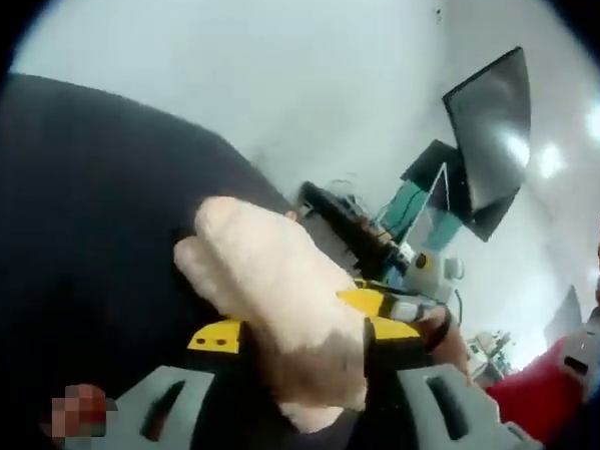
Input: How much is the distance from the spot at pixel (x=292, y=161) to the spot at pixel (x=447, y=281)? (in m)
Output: 0.894 m.
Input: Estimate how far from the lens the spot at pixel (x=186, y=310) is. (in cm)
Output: 11.6 cm.
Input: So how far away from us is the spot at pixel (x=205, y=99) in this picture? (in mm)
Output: 497 mm.
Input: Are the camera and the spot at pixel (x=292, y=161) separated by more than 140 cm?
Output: No.
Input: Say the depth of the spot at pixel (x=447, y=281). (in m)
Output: 0.241 m.
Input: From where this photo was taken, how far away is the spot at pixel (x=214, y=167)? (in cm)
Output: 35.8 cm.
